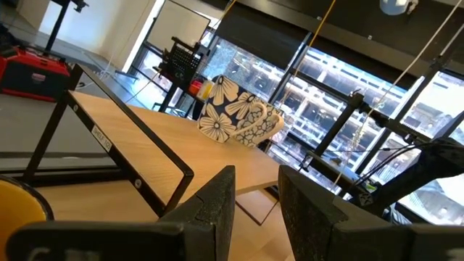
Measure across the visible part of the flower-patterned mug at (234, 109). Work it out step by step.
Actual size ~ 10.4 cm
Endpoints: (216, 140), (246, 90)
Apparent size = sqrt((246 - 216)**2 + (140 - 90)**2) = 58 px
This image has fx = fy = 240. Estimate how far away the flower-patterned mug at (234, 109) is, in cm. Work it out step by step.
Depth = focal length * actual size / apparent size = 240 * 10.4 / 58 = 43.0 cm
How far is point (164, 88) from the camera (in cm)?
376.3
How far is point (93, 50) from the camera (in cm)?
404.3
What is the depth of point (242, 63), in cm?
374.7
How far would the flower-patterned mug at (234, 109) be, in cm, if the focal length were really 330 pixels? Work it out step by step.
Depth = focal length * actual size / apparent size = 330 * 10.4 / 58 = 59.2 cm
